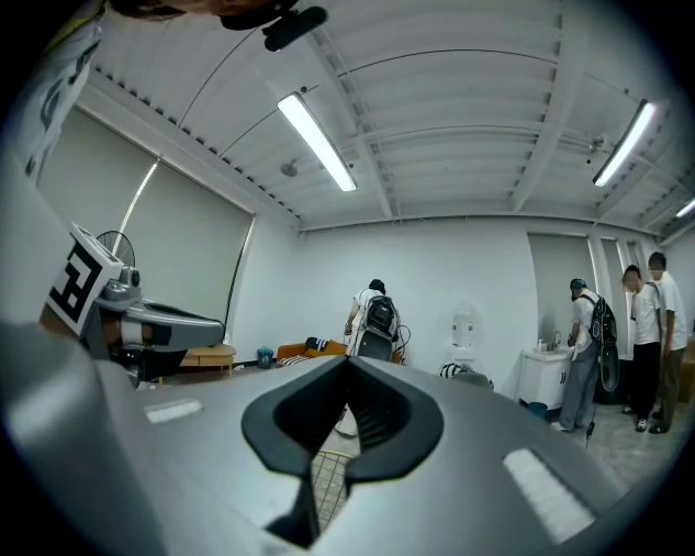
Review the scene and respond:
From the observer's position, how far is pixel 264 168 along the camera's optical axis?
80.32 inches

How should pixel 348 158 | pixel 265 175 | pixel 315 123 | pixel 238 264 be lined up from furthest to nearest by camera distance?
1. pixel 238 264
2. pixel 265 175
3. pixel 348 158
4. pixel 315 123

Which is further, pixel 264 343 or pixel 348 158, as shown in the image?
pixel 264 343

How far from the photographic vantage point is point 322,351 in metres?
2.581

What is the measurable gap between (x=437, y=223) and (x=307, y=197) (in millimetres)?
2225

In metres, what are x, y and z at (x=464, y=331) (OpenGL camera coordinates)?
(1.428, -0.649, -1.734)

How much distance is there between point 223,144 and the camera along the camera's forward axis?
1.532 meters

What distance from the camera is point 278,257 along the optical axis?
3.150 m

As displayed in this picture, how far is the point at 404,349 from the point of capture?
2.189m

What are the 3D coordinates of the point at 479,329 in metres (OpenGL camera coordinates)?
(1.743, -0.678, -1.820)

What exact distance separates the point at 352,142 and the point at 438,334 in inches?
99.33

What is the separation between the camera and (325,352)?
8.330 feet

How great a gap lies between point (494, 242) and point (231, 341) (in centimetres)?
435.4

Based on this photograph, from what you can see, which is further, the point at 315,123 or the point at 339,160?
the point at 339,160

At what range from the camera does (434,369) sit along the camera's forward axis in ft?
6.372

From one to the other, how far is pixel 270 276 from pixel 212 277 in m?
1.041

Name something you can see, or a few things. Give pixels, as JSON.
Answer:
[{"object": "wire", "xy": [325, 475]}]

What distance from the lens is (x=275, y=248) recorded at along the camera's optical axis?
10.047 ft
